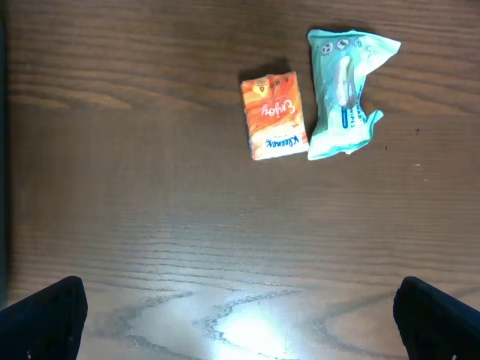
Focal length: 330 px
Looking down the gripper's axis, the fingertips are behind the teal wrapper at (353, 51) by 23.4cm.
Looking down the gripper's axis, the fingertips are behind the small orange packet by 22.9cm.
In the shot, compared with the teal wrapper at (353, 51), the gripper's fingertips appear lower.
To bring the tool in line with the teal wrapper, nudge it right.
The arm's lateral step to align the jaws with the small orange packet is 2.9cm to the right.
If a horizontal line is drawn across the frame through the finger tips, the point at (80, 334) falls below it.
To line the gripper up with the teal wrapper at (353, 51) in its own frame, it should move 10.0cm to the right and 4.9cm up.
